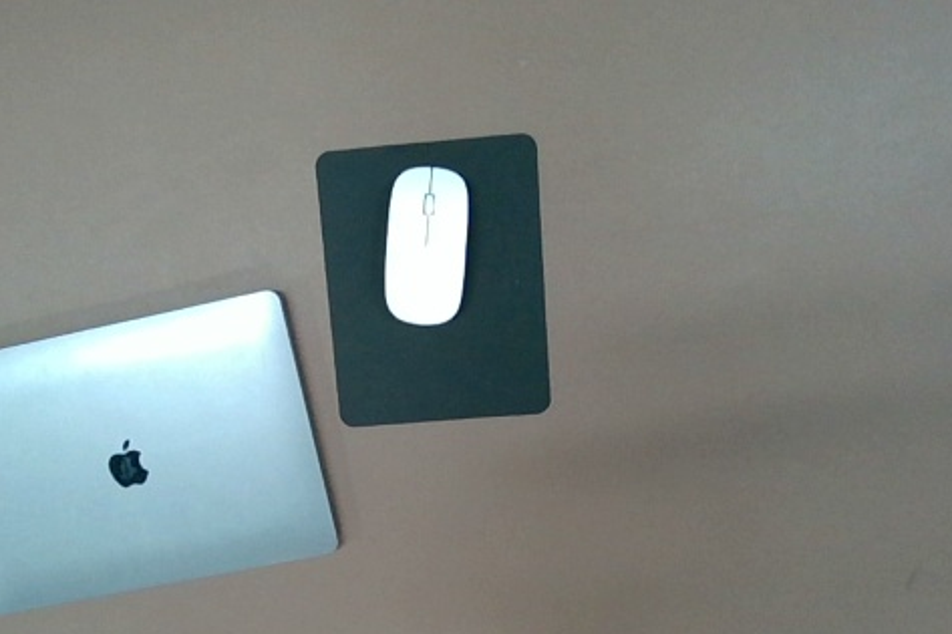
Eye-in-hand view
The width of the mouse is 0.06 metres.
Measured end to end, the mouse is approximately 0.11 metres.
